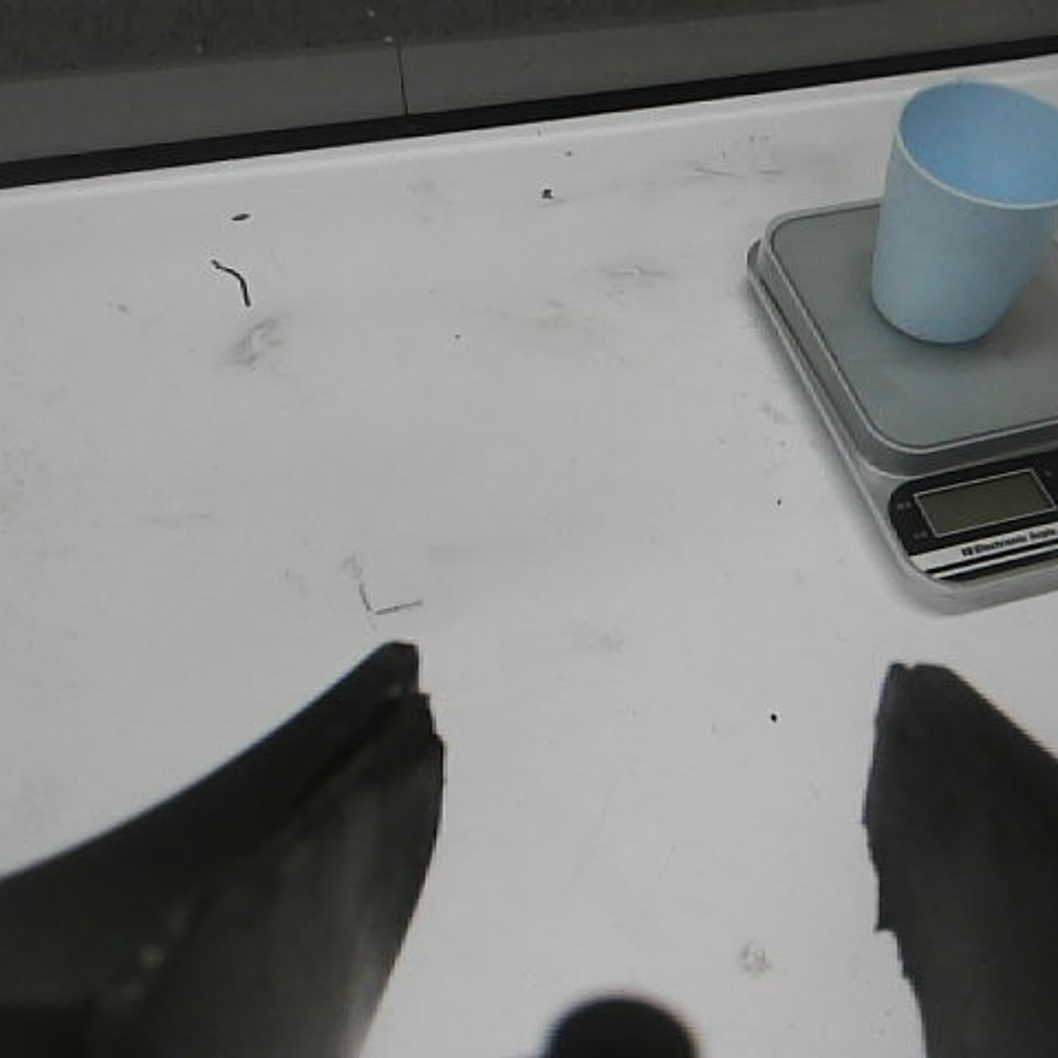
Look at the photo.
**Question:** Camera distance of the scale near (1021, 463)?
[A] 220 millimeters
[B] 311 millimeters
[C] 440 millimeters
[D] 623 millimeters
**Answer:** [C]

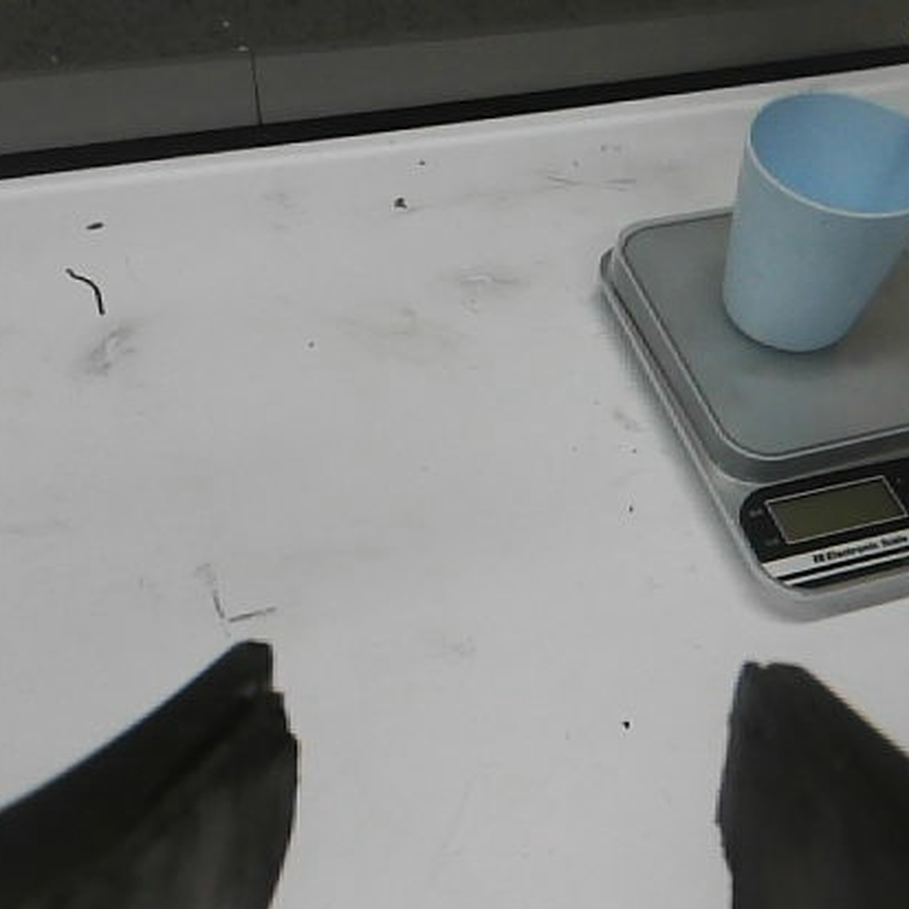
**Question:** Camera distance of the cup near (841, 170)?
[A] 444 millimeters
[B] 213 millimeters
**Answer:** [A]

